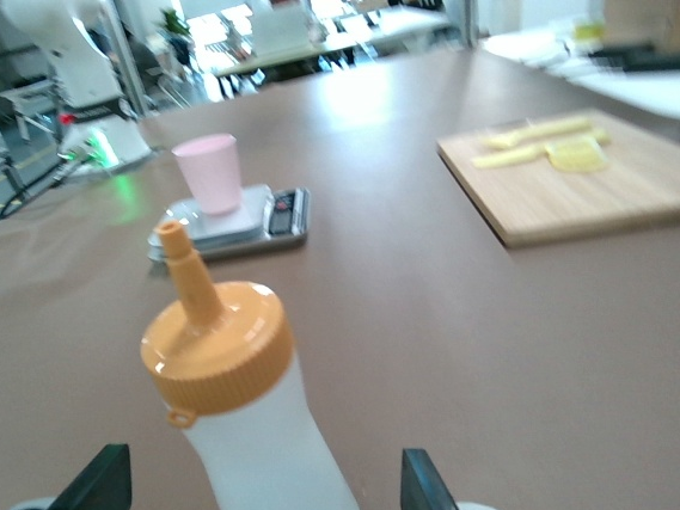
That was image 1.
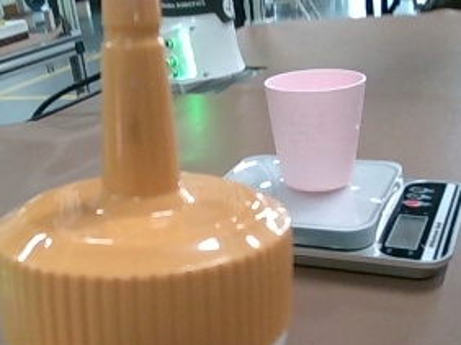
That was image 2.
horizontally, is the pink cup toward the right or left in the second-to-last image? Left.
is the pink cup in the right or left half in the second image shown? Right.
